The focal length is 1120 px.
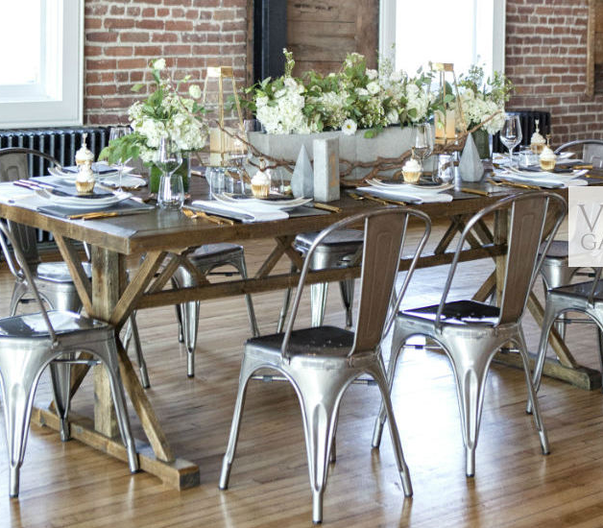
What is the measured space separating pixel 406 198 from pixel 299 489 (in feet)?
3.69

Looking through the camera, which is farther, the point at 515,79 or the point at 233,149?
the point at 515,79

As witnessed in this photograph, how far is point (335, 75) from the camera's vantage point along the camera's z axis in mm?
4250

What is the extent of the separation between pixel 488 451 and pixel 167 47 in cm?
460

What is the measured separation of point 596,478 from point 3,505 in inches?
71.4

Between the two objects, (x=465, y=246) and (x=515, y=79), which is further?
(x=515, y=79)

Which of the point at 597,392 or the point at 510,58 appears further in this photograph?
the point at 510,58

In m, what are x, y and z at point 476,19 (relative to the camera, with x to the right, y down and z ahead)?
(1.45, -2.02, 9.24)

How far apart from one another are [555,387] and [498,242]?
653 millimetres

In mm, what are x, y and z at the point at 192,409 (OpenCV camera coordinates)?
(-405, 541, 4190)

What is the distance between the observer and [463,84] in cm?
463

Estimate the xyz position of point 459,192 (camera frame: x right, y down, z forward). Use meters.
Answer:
(0.59, -0.27, 4.18)

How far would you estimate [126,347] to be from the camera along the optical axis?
4.79m

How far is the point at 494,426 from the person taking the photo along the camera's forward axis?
402 cm

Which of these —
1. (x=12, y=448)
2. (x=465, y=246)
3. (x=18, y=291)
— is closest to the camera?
(x=12, y=448)

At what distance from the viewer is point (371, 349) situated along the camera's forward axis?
3289 millimetres

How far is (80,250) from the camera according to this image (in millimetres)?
6358

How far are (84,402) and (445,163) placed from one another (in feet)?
5.46

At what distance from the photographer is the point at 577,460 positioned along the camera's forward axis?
12.1 ft

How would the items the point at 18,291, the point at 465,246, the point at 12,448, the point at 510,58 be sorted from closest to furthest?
the point at 12,448 < the point at 18,291 < the point at 465,246 < the point at 510,58

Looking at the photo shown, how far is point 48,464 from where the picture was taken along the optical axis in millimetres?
3604

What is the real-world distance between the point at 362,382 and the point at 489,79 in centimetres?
184

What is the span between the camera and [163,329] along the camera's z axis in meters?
5.35
